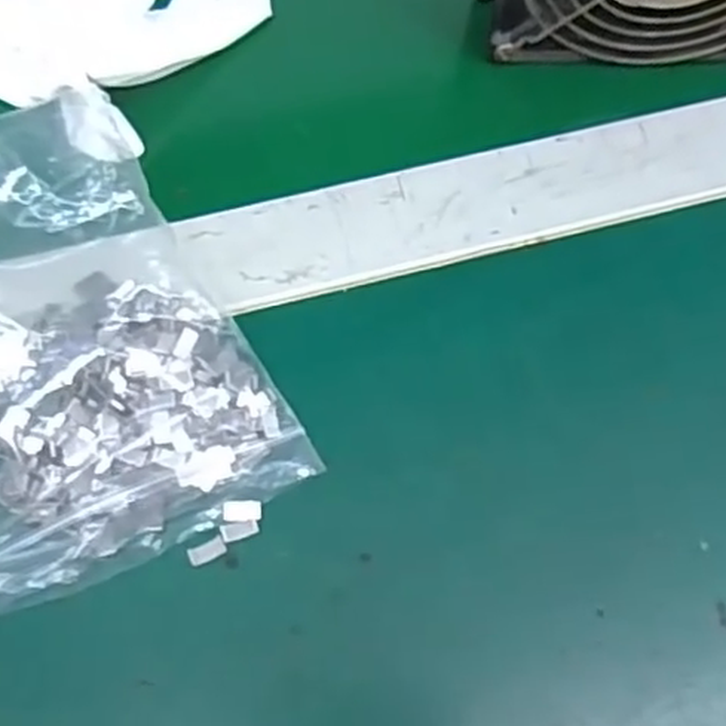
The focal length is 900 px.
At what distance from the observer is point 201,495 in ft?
0.86

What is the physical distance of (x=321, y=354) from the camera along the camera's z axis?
28.6 centimetres

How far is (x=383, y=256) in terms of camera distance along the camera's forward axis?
0.30 meters

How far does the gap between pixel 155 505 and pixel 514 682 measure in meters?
0.11

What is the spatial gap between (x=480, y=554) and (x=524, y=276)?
0.10 meters

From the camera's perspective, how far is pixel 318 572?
256mm

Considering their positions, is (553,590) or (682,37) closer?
(553,590)

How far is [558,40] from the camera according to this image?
344mm

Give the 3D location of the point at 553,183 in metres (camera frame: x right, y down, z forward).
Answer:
(0.066, -0.063, 0.319)

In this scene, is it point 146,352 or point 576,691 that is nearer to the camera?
point 576,691

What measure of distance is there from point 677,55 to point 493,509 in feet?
0.67

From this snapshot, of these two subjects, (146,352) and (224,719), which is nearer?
(224,719)

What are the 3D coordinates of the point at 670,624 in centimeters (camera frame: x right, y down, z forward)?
(8.4, 7.2, 25.6)

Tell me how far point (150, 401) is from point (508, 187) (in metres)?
0.14

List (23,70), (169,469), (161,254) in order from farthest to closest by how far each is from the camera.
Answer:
1. (23,70)
2. (161,254)
3. (169,469)

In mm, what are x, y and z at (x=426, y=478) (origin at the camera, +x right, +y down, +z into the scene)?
(19, 34, 271)

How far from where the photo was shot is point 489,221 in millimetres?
311

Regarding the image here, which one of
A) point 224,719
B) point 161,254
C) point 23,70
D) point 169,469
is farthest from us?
point 23,70

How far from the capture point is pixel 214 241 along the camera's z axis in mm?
304

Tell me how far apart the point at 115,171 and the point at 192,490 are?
10.5 cm

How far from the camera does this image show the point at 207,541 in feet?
0.84

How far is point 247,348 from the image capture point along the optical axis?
282mm

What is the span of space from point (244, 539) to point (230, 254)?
3.85 inches
